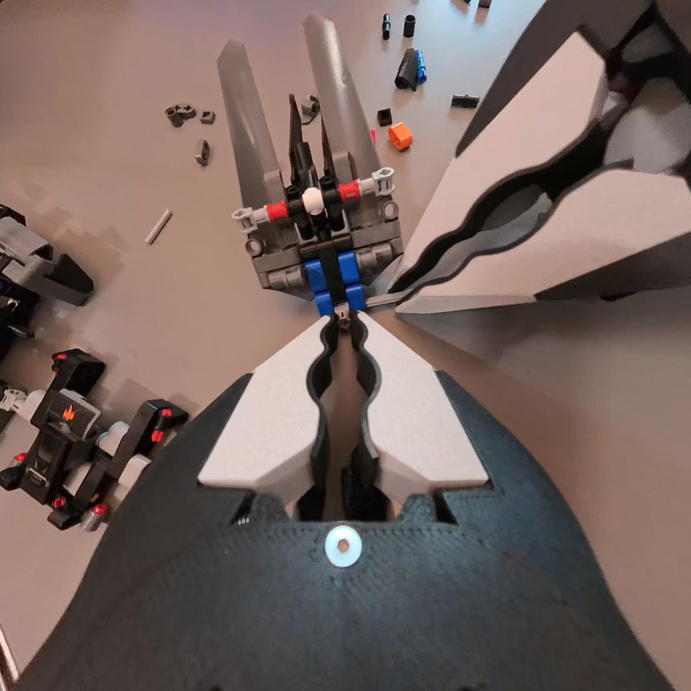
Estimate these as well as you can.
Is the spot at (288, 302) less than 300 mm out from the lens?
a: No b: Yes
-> b
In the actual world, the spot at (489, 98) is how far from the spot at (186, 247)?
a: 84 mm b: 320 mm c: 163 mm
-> c
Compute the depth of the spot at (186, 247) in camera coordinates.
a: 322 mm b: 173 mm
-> b
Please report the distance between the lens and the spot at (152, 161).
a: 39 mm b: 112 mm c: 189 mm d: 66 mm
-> c
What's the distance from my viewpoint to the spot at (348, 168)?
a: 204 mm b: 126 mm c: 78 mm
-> b
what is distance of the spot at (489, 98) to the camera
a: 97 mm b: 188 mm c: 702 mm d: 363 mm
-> a
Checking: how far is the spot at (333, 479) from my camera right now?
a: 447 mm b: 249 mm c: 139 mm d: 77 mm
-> c
